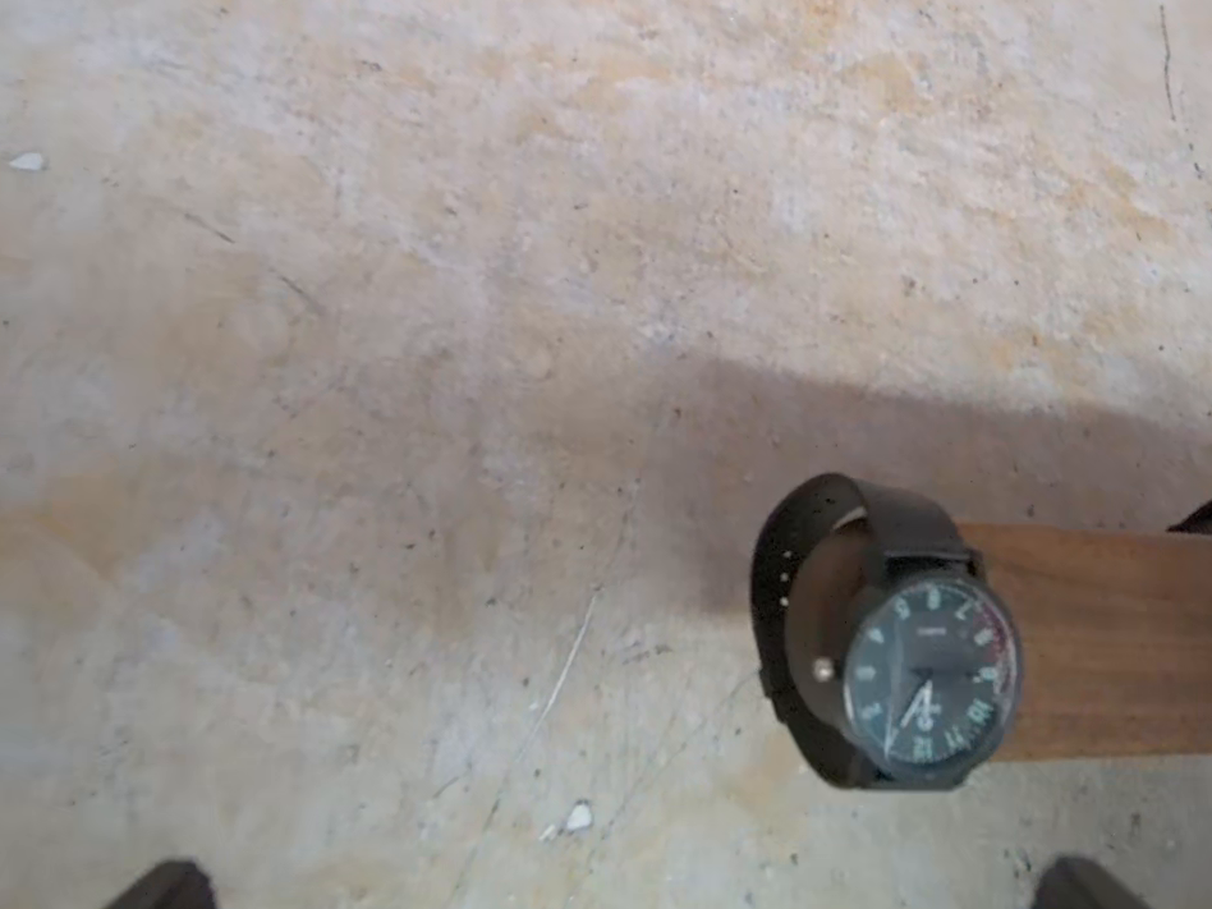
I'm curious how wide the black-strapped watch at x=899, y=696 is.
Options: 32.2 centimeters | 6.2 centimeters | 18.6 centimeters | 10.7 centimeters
6.2 centimeters

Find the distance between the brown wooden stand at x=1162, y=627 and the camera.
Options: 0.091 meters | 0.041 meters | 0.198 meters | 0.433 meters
0.198 meters

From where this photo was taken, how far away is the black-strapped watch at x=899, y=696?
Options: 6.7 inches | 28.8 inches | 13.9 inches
6.7 inches

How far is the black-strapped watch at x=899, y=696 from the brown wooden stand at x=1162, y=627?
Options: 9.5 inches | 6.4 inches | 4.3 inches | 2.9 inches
2.9 inches

